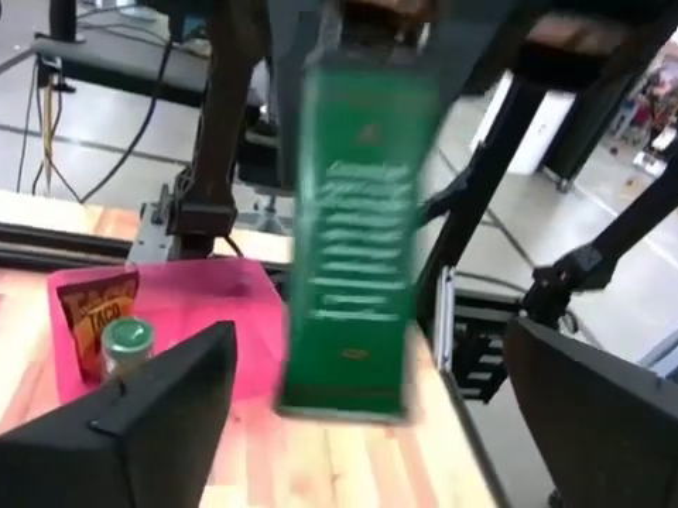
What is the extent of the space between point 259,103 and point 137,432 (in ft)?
3.319

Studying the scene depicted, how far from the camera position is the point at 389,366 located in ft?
0.329

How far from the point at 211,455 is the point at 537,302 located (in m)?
0.807

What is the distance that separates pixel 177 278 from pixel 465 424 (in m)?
0.427

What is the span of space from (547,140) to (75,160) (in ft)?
12.382

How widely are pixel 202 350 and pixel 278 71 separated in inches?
3.33

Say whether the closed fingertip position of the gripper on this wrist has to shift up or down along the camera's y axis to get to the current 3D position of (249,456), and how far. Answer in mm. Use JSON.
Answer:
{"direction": "down", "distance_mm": 187}

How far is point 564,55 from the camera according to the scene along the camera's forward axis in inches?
7.11

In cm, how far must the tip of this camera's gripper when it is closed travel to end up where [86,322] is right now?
41.9

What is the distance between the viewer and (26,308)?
1.739ft

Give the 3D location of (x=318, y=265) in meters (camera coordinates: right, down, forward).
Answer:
(-0.004, 0.003, 0.100)

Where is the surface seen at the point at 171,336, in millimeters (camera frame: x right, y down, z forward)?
(-208, 103, 563)

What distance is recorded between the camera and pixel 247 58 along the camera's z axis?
46.6 centimetres

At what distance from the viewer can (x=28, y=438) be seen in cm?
5.4

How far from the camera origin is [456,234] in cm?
66.3

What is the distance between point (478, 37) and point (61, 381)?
1.585 feet

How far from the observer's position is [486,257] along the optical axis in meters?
2.916

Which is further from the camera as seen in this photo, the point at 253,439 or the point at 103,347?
the point at 253,439

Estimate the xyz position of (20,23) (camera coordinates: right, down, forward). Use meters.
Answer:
(-2.886, -2.094, 4.062)

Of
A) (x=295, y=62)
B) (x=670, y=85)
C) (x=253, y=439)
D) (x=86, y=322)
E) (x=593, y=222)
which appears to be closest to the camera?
(x=295, y=62)

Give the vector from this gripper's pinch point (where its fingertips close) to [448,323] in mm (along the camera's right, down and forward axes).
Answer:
(156, 85, 581)

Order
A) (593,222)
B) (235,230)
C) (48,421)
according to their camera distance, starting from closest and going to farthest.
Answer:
(48,421), (235,230), (593,222)

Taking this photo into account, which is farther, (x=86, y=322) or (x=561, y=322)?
(x=561, y=322)

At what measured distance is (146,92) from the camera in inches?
37.26

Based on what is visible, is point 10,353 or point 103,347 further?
point 10,353

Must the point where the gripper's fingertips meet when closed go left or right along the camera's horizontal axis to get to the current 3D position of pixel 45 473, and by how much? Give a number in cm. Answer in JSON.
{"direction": "left", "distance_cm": 3.7}

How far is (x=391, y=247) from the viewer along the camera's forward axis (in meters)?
0.100
